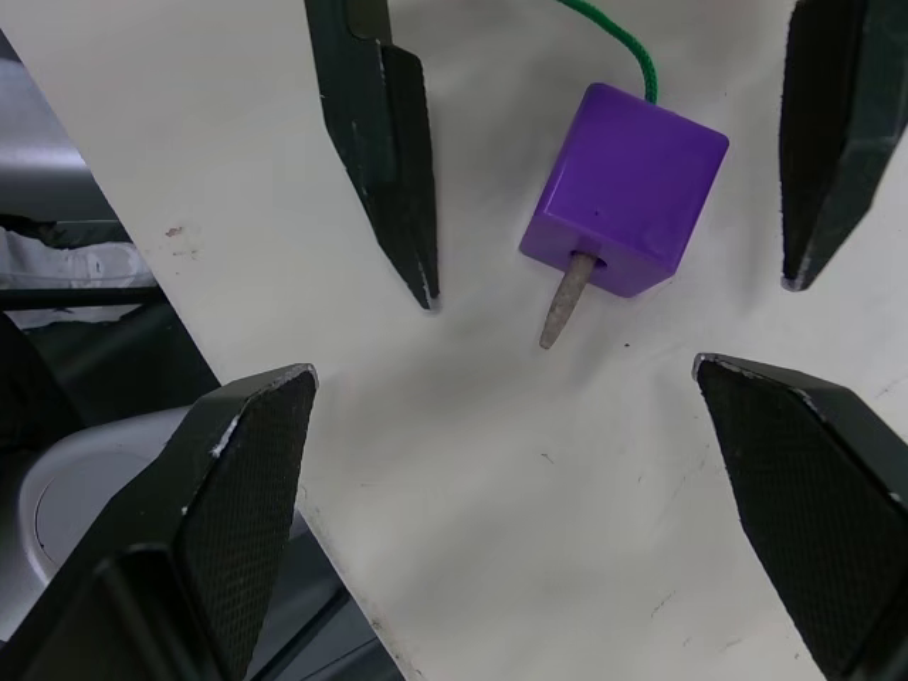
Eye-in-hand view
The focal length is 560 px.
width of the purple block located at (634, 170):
2.9 centimeters.
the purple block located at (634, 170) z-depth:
10.5 centimeters.
